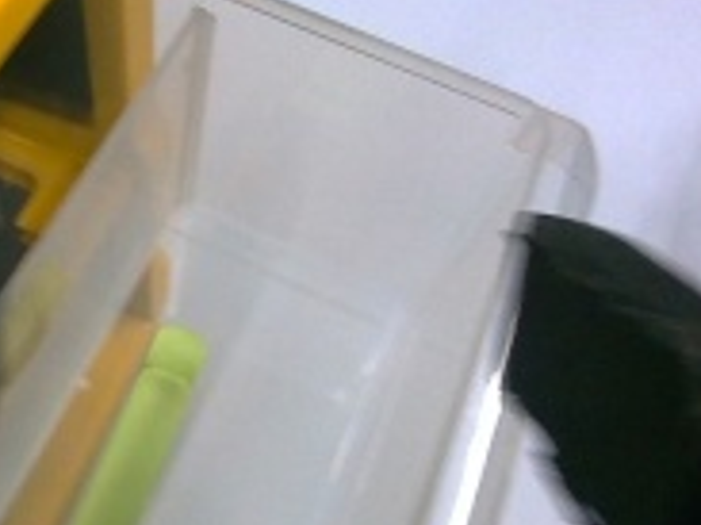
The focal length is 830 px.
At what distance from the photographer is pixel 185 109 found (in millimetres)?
179

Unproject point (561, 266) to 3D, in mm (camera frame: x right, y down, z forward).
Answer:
(21, 0, 94)

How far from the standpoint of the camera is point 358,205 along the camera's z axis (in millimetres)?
191

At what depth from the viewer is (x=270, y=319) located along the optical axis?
1.133 feet

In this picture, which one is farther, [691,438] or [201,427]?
[201,427]

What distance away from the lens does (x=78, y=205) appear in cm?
13.9

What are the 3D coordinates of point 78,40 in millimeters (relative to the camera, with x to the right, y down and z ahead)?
(-62, -51, 180)

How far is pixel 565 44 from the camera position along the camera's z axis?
451 millimetres

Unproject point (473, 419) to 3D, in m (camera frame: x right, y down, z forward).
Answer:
(0.016, 0.022, 0.122)

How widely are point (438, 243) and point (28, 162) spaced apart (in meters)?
0.112

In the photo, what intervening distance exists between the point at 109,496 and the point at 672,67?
1.250 feet

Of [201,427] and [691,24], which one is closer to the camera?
[201,427]

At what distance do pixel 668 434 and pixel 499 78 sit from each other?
1.219 ft

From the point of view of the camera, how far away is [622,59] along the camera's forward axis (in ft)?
1.485

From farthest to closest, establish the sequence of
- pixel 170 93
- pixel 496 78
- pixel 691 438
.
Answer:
pixel 496 78, pixel 170 93, pixel 691 438

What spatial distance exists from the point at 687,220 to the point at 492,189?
268mm

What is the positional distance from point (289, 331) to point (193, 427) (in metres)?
0.057

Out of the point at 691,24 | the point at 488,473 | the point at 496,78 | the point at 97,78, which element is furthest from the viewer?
the point at 691,24

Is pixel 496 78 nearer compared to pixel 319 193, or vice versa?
pixel 319 193

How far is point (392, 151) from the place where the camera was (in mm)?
174

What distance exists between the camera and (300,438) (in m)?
0.324

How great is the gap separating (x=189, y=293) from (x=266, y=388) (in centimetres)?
5.2

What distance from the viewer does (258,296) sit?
13.77 inches
